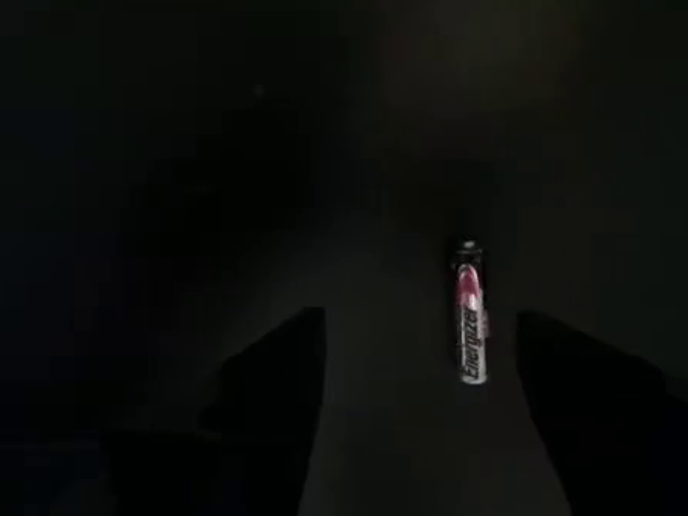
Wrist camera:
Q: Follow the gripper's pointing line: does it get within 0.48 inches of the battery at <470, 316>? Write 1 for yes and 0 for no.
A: 0
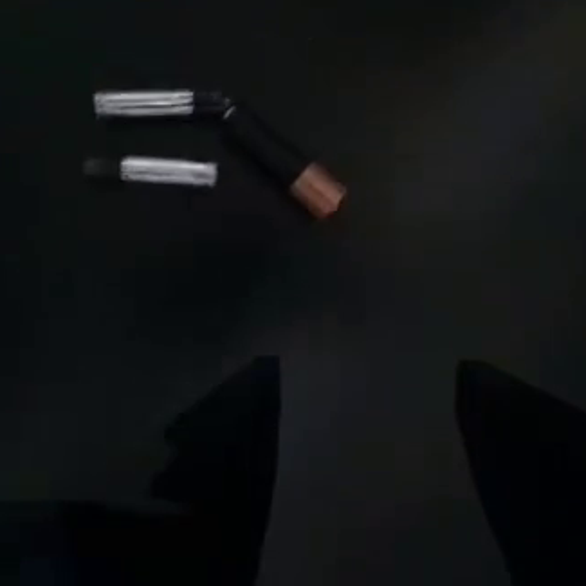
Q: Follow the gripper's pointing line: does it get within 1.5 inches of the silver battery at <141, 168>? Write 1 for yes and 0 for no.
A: 0
